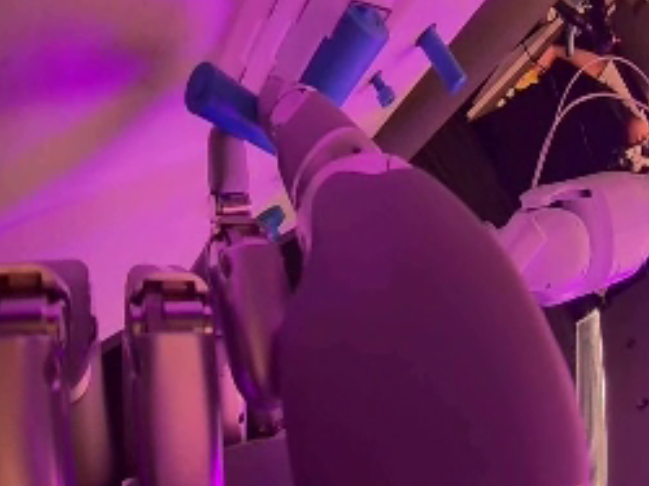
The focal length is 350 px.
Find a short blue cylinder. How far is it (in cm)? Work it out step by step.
Location: (346, 55)
Endpoints: (327, 37), (368, 65)
Apparent size = sqrt((368 - 327)**2 + (65 - 37)**2) = 50 px
Physical size ~ 2.1 cm
Distance from the camera = focal length * physical size / apparent size = 350 * 2.1 / 50 = 14.7 cm
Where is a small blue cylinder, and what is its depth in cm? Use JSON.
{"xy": [427, 42], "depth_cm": 23.3}
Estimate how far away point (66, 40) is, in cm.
8.4
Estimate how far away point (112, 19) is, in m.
0.091
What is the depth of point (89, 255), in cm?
18.0
